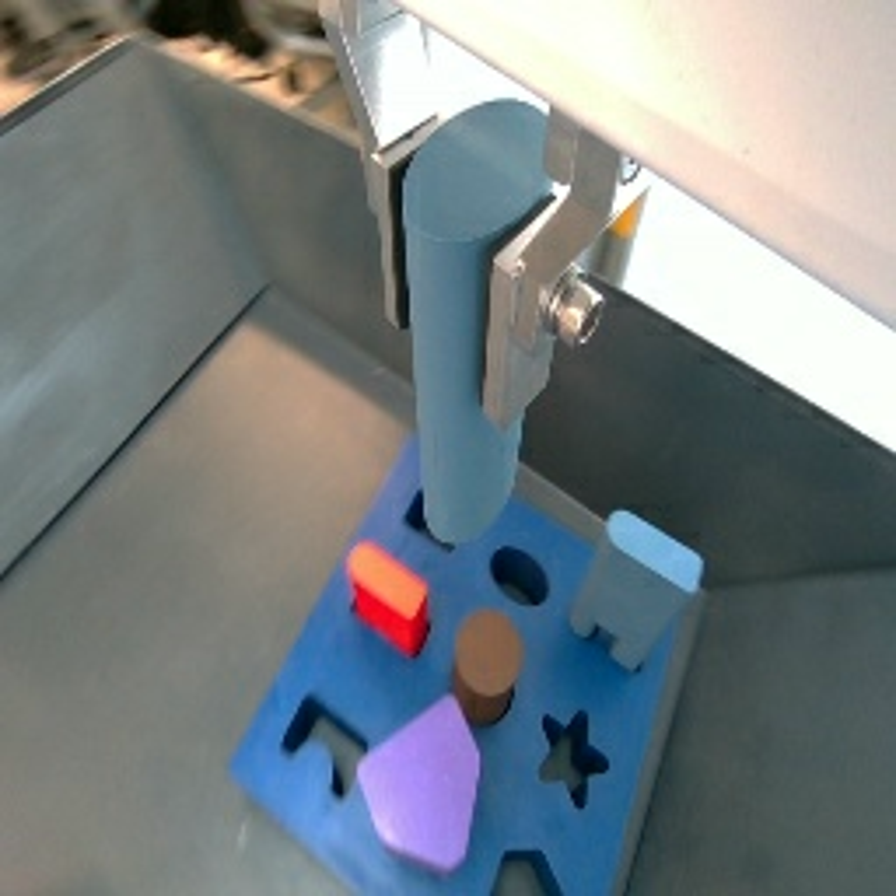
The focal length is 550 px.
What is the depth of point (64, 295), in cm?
47.4
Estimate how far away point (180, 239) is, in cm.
53.4
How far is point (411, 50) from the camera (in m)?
0.12
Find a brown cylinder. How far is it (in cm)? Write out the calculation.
Pixel: (488, 645)
Endpoints: (457, 664), (520, 670)
Size in pixels = sqrt((520 - 457)^2 + (670 - 664)^2) = 63 px
Physical size ≈ 3.7 cm
Distance = focal length * physical size / size in pixels = 550 * 3.7 / 63 = 32.3 cm
